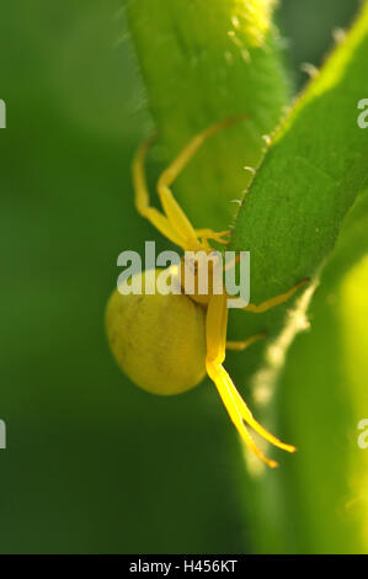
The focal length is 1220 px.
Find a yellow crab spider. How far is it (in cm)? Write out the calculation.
Position in the image: (182, 318)
Edge pixels: (145, 141), (266, 463)
Apparent size = √((266 - 145)² + (463 - 141)²) = 344 px
Physical size ≈ 2.2 cm
Distance from the camera = focal length × physical size / apparent size = 1220 × 2.2 / 344 = 7.8 cm
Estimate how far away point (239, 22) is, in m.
0.066
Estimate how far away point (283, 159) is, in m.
0.059
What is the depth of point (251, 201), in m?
0.061
